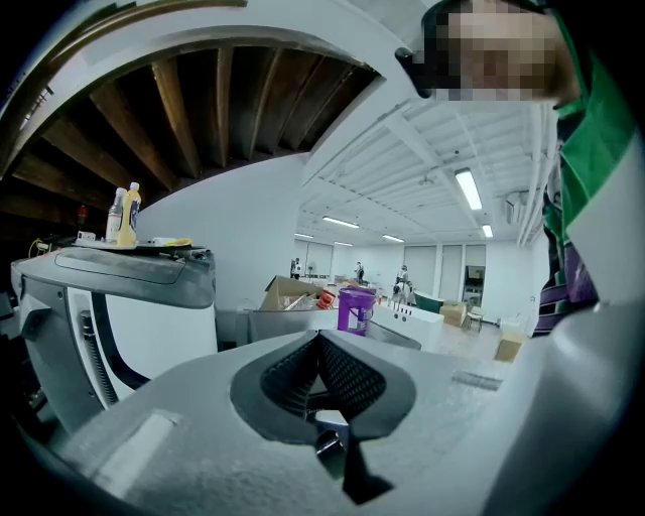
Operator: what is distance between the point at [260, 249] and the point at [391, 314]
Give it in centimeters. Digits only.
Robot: 286.3
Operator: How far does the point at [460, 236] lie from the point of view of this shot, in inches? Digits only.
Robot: 146.3
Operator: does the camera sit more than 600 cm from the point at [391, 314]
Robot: Nope.
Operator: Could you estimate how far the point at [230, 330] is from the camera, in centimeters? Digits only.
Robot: 132.3
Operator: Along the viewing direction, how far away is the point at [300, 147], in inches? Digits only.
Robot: 64.3
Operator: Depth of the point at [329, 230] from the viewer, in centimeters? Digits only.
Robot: 458.4
